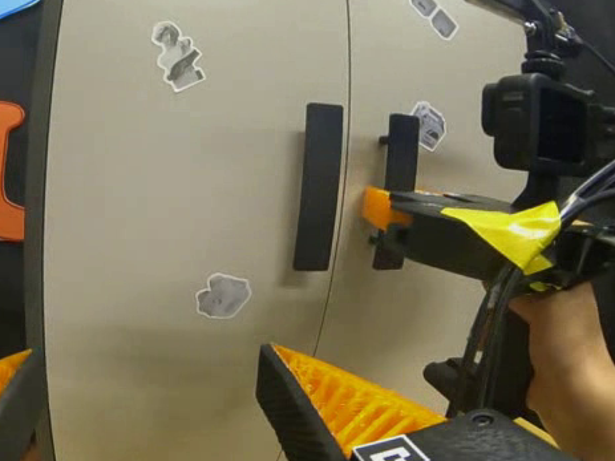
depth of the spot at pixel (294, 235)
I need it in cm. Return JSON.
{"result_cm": 35.2}
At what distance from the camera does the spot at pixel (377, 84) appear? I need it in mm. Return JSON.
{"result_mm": 351}
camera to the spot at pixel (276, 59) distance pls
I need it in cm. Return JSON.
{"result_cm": 31.6}
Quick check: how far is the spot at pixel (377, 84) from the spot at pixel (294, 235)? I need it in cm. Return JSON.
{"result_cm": 16.4}
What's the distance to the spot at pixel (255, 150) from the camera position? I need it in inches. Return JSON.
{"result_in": 12.8}
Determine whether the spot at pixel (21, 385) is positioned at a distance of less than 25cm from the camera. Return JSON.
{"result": true}
